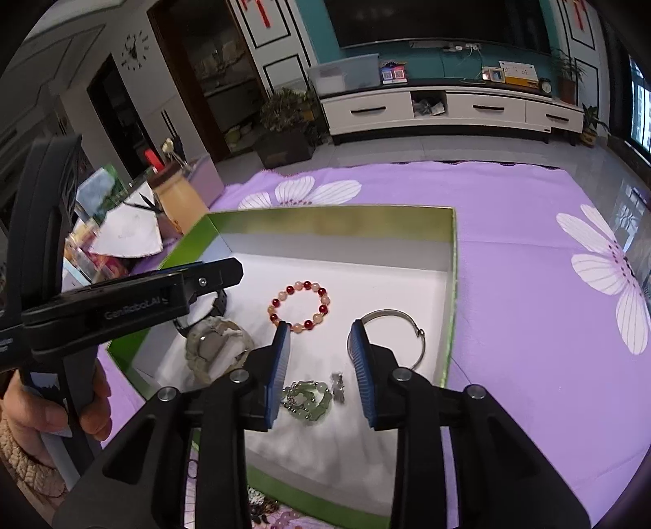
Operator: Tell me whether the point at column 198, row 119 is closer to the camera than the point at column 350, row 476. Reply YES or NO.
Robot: NO
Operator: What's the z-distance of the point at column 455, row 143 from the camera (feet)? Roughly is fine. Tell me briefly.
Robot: Around 4 ft.
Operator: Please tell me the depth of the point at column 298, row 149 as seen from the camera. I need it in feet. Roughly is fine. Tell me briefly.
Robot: About 5 ft from the camera.
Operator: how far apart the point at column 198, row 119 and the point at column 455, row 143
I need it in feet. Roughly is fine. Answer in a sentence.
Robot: I'd say 8 ft.
